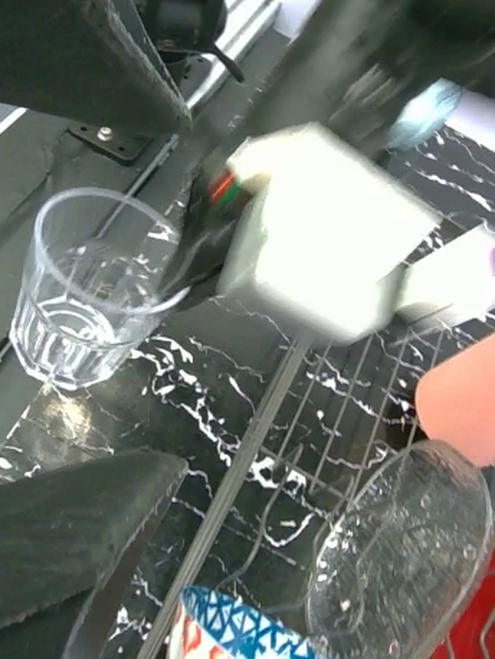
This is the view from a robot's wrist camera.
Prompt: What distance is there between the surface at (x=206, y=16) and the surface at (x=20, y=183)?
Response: 8.4 inches

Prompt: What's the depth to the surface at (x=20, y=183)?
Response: 18.6 inches

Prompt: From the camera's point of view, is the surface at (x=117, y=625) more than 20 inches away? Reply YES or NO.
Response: NO

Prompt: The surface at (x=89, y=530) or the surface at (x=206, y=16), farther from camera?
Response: the surface at (x=206, y=16)

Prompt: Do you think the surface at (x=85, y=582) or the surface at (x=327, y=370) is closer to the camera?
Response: the surface at (x=85, y=582)

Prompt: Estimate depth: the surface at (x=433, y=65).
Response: 6.7 inches

